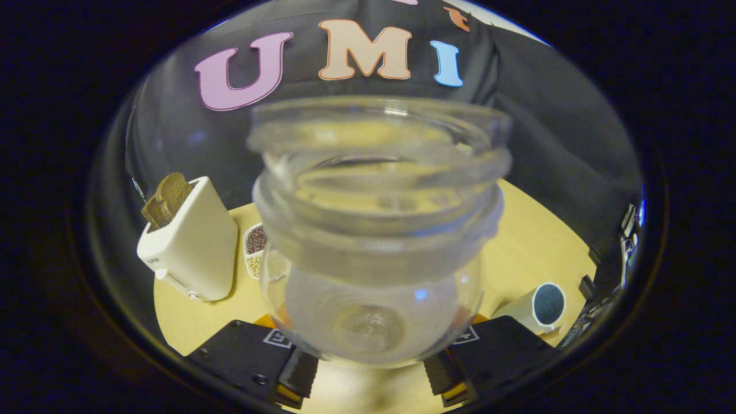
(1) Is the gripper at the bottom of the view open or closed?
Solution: Open, with jaws apart
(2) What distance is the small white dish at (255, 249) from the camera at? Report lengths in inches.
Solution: 10.8
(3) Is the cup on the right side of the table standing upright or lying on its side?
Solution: Lying on its side
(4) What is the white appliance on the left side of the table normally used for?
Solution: It is normally used for toasting slices of bread.
